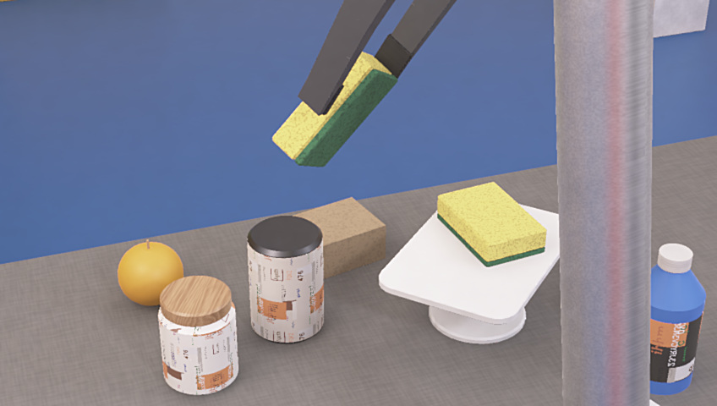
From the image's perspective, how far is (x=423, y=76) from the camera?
328.4cm

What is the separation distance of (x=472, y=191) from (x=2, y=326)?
0.499 metres

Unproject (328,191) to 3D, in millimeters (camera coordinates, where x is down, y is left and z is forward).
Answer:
(-25, 66, 2776)

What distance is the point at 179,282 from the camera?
3.910ft

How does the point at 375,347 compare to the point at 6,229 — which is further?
the point at 6,229

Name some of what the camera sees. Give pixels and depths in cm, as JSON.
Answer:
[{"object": "jar", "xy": [198, 335], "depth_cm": 115.6}, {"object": "bottle", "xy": [674, 320], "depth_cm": 115.7}]

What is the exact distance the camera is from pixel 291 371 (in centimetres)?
123.1

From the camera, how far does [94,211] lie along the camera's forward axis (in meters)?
2.702

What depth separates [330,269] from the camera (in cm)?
136.5

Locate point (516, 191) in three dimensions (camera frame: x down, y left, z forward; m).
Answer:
(-0.014, -0.190, 1.530)

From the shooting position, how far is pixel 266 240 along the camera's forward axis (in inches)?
48.38

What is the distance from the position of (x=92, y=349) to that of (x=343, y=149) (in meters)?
1.720

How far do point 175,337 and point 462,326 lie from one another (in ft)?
0.978

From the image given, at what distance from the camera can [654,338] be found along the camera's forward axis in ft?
3.848

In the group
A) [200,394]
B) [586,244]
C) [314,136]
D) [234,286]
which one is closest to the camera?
[586,244]

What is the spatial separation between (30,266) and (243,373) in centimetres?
30.8

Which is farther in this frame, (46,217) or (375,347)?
(46,217)

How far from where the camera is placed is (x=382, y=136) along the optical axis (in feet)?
9.834
